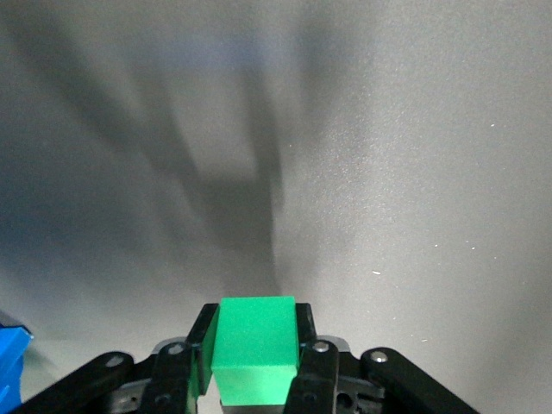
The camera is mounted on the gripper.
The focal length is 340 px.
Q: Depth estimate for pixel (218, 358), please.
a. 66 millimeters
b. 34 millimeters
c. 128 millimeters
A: c. 128 millimeters
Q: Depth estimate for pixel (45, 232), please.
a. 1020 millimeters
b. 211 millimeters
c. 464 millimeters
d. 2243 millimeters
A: b. 211 millimeters
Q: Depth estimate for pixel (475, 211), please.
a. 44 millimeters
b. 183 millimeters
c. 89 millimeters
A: b. 183 millimeters
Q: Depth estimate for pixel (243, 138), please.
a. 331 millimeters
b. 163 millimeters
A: b. 163 millimeters
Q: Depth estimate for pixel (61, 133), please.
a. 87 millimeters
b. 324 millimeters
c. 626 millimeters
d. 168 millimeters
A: d. 168 millimeters
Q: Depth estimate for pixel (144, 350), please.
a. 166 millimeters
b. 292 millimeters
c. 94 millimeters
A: b. 292 millimeters
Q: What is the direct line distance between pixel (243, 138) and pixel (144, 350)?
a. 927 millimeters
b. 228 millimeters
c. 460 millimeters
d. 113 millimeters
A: b. 228 millimeters
